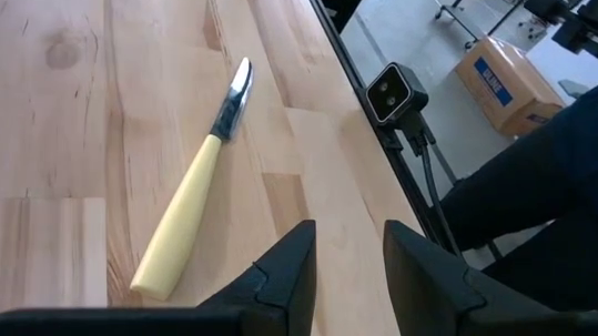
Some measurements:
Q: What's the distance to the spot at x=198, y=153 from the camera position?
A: About 23.7 centimetres.
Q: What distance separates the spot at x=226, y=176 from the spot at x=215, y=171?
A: About 0.8 centimetres.
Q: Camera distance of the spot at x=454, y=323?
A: About 5.9 centimetres.
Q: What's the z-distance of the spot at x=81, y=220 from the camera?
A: About 18.1 centimetres.
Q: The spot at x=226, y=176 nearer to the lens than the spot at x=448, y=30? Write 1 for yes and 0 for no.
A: 1
